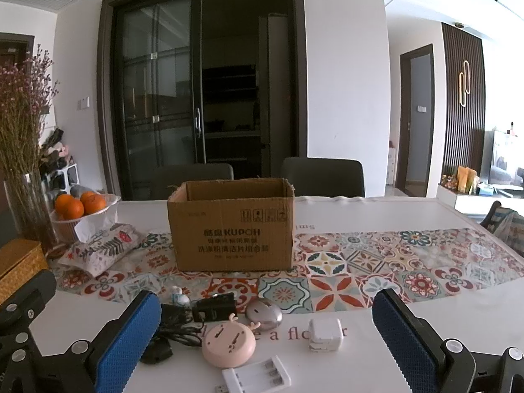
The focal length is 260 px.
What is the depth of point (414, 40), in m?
2.411
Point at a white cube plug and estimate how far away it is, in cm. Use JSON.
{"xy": [325, 334], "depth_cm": 30.8}
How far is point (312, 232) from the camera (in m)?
0.658
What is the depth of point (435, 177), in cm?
256.3
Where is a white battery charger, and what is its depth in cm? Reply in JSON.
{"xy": [255, 379], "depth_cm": 27.4}
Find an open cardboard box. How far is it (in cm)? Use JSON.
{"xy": [232, 237], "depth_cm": 45.9}
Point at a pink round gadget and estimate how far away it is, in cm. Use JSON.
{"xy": [228, 345], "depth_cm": 29.2}
